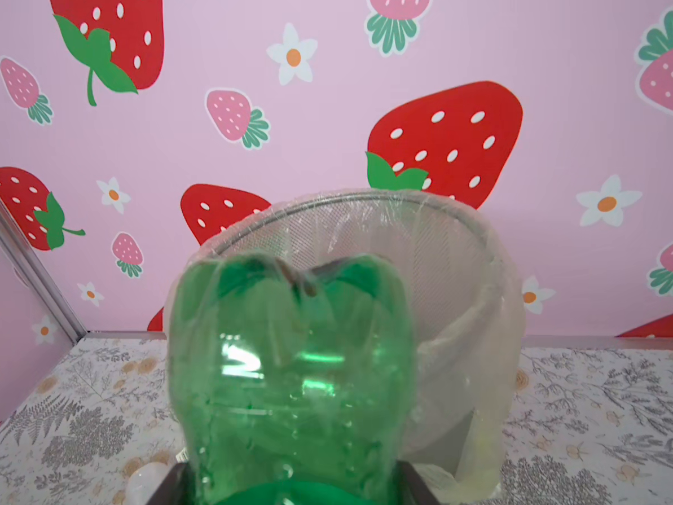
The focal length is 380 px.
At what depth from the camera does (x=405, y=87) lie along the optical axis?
18.65 inches

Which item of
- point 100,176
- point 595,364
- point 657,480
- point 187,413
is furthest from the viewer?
point 100,176

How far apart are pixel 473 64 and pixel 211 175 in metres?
0.377

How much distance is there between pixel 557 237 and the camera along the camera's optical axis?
0.533 meters

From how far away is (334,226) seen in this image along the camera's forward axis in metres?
0.426

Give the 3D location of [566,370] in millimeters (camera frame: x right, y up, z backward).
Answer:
(300, -148, -534)

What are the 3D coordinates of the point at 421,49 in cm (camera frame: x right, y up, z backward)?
(9.2, 21.3, -45.2)

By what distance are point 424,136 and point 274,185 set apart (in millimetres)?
218

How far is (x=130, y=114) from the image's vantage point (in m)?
0.551

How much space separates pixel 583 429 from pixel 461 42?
434 millimetres

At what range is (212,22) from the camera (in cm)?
47.2

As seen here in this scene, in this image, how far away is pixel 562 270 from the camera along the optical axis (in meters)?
0.555

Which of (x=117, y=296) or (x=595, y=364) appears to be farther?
(x=117, y=296)

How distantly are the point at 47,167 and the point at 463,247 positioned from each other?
69.5 cm

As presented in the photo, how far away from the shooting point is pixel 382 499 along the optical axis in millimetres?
76

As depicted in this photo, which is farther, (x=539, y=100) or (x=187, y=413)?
(x=539, y=100)

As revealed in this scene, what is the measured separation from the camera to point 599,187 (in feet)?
1.623
